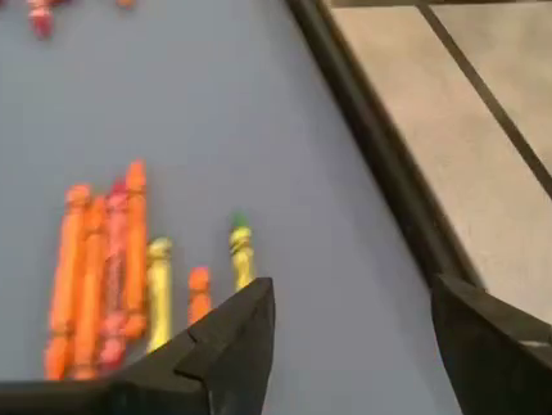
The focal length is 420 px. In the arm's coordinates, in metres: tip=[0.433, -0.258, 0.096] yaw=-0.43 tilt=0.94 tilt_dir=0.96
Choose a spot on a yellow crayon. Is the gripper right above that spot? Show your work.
Yellow crayon: at (161, 246)
Where the gripper would land: (281, 382)
Gap right in the image ≈ -0.063 m
Gap up in the image ≈ 0.058 m
Image right, in the arm's axes = (cos(yaw), sin(yaw)) = (cos(-0.43), sin(-0.43)) = (0.909, -0.417)
Image up, in the arm's axes = (-sin(yaw), cos(yaw)) = (0.417, 0.909)
Move = gap right × image right + gap up × image up = -0.063 × (0.909, -0.417) + 0.058 × (0.417, 0.909) = (-0.033, 0.079) m
New position = tip + move = (0.433, -0.258) + (-0.033, 0.079) = (0.400, -0.179) m
Length of the move = √((-0.033)² + 0.079²) = 0.086 m
Lined up (within 0.02 m)? 0.086 ≥ 0.02, so no
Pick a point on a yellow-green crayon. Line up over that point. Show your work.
Yellow-green crayon: at (240, 233)
Where the gripper would land: (281, 382)
Gap right in the image ≈ -0.026 m
Gap up in the image ≈ 0.071 m
Image right, in the arm's axes = (cos(yaw), sin(yaw)) = (cos(-0.43), sin(-0.43)) = (0.909, -0.417)
Image up, in the arm's axes = (-sin(yaw), cos(yaw)) = (0.417, 0.909)
Move = gap right × image right + gap up × image up = -0.026 × (0.909, -0.417) + 0.071 × (0.417, 0.909) = (0.006, 0.075) m
New position = tip + move = (0.433, -0.258) + (0.006, 0.075) = (0.439, -0.183) m
Length of the move = √(0.006² + 0.075²) = 0.075 m
Lined up already (within 0.02 m)? 0.075 ≥ 0.02, so no
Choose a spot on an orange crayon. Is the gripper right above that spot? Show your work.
Orange crayon: at (77, 197)
Where the gripper would land: (281, 382)
Gap right in the image ≈ -0.106 m
Gap up in the image ≈ 0.080 m
Image right, in the arm's axes = (cos(yaw), sin(yaw)) = (cos(-0.43), sin(-0.43)) = (0.909, -0.417)
Image up, in the arm's axes = (-sin(yaw), cos(yaw)) = (0.417, 0.909)
Move = gap right × image right + gap up × image up = -0.106 × (0.909, -0.417) + 0.080 × (0.417, 0.909) = (-0.063, 0.117) m
New position = tip + move = (0.433, -0.258) + (-0.063, 0.117) = (0.370, -0.141) m
Length of the move = √((-0.063)² + 0.117²) = 0.133 m
Lined up (within 0.02 m)? 0.133 ≥ 0.02, so no
